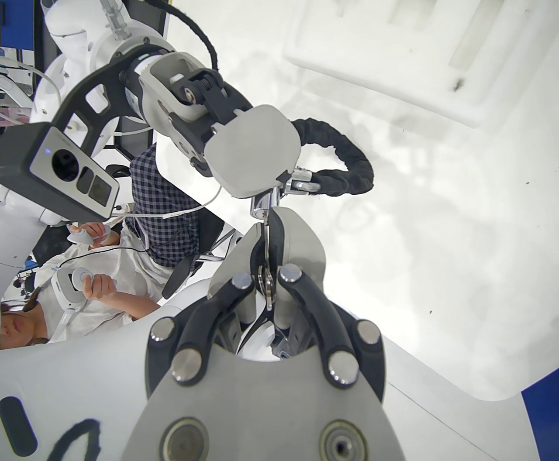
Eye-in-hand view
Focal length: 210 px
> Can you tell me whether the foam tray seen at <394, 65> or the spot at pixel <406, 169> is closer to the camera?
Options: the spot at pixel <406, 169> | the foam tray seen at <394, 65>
the foam tray seen at <394, 65>
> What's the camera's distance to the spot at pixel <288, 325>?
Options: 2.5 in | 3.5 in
3.5 in
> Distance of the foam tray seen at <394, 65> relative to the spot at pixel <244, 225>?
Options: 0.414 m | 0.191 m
0.414 m
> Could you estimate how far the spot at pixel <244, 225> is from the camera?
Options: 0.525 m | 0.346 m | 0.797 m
0.525 m
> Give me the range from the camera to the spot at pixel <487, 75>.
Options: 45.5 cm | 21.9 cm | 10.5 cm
21.9 cm
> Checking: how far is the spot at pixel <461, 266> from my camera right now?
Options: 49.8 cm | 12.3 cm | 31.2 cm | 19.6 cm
31.2 cm
